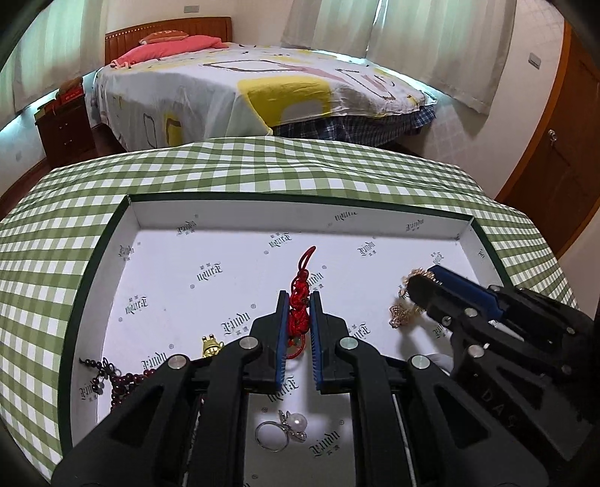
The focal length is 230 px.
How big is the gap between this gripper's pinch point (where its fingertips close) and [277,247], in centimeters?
5.7

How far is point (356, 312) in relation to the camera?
5.90 inches

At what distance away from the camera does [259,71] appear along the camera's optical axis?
372mm

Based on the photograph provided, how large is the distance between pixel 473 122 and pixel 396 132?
29.02 inches

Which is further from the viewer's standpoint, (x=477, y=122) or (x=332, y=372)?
(x=477, y=122)

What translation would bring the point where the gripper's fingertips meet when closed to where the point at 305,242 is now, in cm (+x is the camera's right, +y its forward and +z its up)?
(0.4, 5.2, 3.4)

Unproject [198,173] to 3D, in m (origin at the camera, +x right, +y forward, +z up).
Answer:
(-0.109, 0.225, 0.074)

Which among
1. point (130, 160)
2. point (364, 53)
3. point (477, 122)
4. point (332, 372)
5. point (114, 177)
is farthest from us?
point (364, 53)

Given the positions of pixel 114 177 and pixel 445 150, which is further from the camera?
pixel 445 150

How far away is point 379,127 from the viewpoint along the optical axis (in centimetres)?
70.7

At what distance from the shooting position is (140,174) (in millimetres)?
214

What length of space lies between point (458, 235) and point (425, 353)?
0.484ft

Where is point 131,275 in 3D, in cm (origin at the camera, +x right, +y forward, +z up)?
(-12.5, 13.6, -2.5)

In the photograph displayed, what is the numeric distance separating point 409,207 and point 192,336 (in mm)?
192

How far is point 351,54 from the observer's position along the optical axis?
3.910 ft

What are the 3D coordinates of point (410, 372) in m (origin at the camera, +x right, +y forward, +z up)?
(0.036, 0.061, -0.043)

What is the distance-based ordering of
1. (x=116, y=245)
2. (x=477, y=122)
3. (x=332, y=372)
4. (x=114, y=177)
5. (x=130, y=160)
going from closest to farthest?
(x=332, y=372)
(x=116, y=245)
(x=114, y=177)
(x=130, y=160)
(x=477, y=122)

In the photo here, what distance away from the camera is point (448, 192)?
27.2cm

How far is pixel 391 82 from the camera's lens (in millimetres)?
914

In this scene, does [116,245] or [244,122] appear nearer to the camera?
[116,245]

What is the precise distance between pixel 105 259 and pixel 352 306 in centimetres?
17.6

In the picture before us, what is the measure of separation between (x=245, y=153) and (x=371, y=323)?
0.823ft

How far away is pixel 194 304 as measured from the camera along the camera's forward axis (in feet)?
0.44

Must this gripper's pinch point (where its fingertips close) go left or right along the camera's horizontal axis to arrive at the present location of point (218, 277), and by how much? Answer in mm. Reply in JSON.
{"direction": "left", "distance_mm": 56}

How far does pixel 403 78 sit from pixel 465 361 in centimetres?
166.2

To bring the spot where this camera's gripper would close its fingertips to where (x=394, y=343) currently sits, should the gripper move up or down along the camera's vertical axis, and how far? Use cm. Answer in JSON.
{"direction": "down", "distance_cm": 3.4}

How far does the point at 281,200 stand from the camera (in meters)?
0.17
